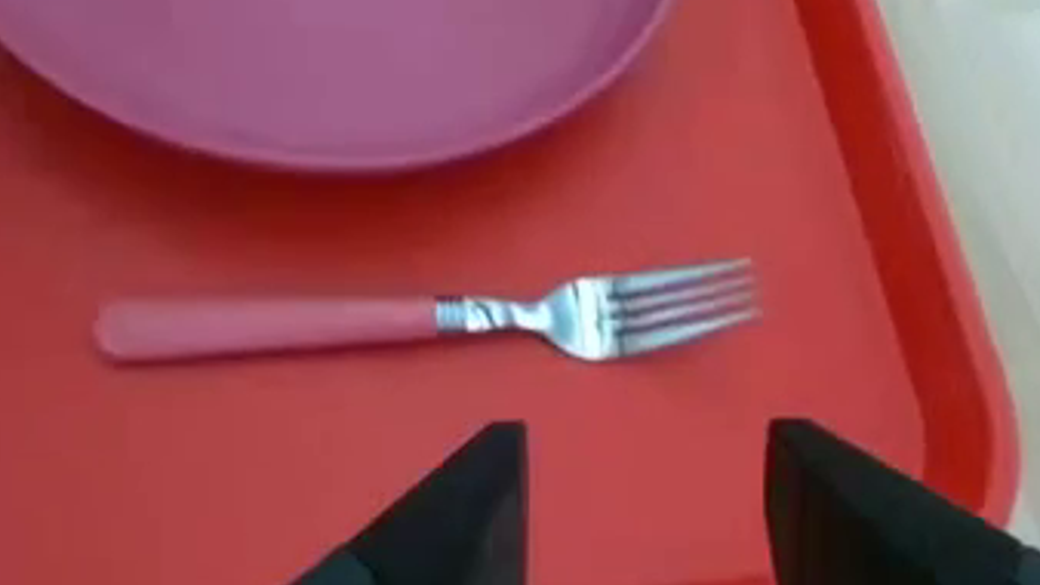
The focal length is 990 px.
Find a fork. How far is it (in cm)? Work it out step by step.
Location: (641, 312)
Opposite edges: (100, 347), (754, 304)
Apparent size = sqrt((754 - 100)^2 + (347 - 304)^2) = 655 px
Physical size: about 20.1 cm
Distance = focal length * physical size / apparent size = 990 * 20.1 / 655 = 30.4 cm
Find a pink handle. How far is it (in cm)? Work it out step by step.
Location: (155, 330)
Opposite edges: (96, 330), (435, 330)
Apparent size = 435 - 96 = 339 px
Physical size: about 9.6 cm
Distance = focal length * physical size / apparent size = 990 * 9.6 / 339 = 28.0 cm
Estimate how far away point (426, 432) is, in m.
0.293
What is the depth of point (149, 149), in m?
0.311
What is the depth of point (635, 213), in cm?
33.8
